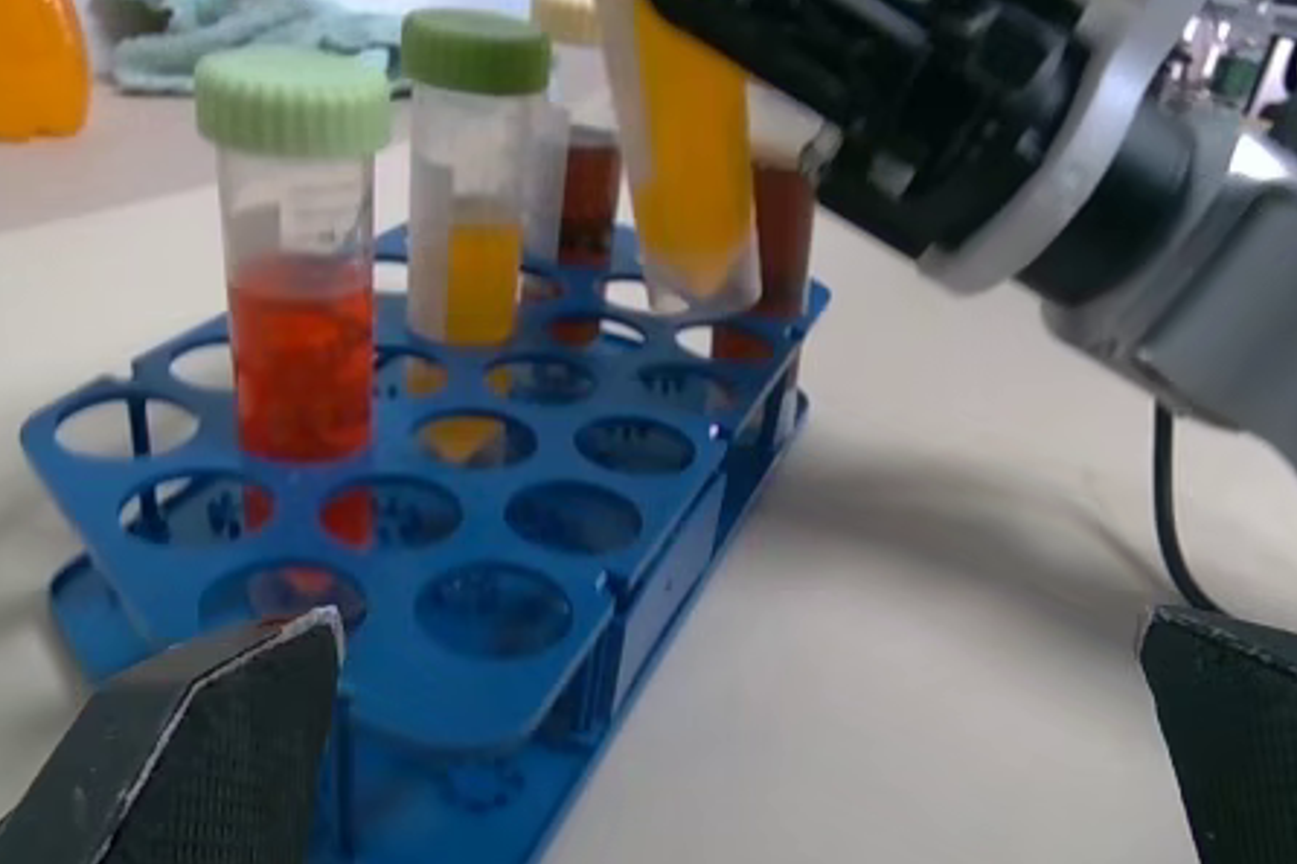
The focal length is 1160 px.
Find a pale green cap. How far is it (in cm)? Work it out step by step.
Location: (268, 100)
Edges: (196, 103), (388, 103)
Span in pixels = 388 − 196 = 192 px
Physical span ≈ 3.3 cm
Distance = focal length × physical span ÷ span in pixels = 1160 × 3.3 ÷ 192 = 19.9 cm
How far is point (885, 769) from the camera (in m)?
0.24
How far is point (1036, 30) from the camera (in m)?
0.23
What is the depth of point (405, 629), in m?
0.20
